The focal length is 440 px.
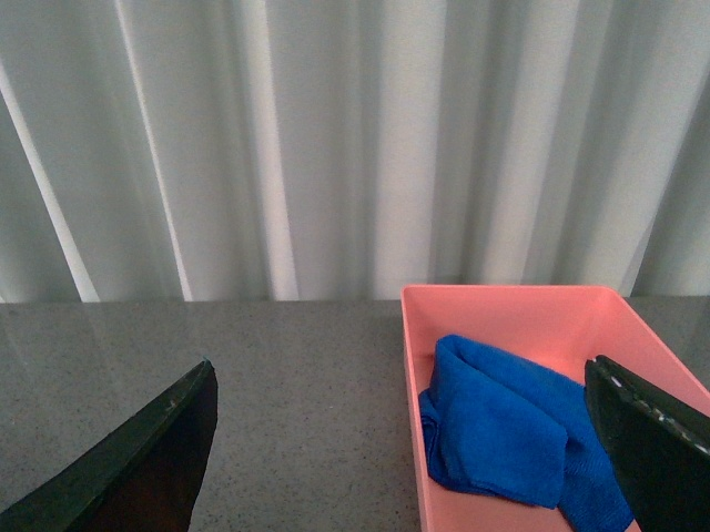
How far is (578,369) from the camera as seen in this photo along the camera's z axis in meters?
0.54

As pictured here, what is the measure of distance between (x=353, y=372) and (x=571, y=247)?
408mm

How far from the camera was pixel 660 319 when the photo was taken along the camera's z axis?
0.63m

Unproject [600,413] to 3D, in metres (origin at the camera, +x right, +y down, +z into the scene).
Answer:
(0.053, 0.031, 0.094)

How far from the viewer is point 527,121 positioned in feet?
1.77

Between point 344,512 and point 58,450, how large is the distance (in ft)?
0.98

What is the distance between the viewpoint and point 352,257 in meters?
0.69

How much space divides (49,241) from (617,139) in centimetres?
83.5

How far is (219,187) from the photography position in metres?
0.63

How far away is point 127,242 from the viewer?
0.67 m

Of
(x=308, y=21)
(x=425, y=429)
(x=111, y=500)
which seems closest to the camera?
(x=111, y=500)

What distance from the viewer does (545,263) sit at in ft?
2.27

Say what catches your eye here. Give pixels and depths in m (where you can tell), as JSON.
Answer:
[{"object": "dark grey speckled desktop", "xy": [288, 399], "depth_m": 0.500}, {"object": "blue towel", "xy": [506, 427], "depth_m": 0.387}, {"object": "salmon-pink bin", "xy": [499, 308]}]

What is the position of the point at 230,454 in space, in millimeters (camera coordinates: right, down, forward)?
(-124, 182, 435)

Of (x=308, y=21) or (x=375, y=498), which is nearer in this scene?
(x=375, y=498)

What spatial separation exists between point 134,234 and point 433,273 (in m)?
0.46

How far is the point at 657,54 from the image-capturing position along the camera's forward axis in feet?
1.69

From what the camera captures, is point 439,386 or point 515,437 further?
point 439,386
